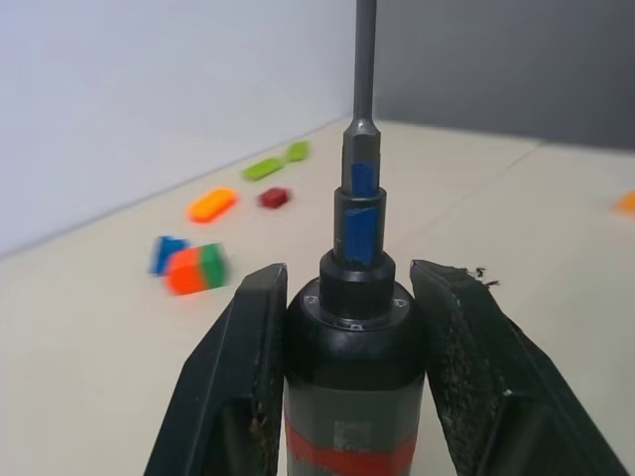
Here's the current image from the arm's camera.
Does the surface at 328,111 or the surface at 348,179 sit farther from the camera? surface at 328,111
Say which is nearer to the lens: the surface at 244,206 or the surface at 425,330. surface at 425,330
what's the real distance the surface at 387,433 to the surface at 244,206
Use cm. 45.7
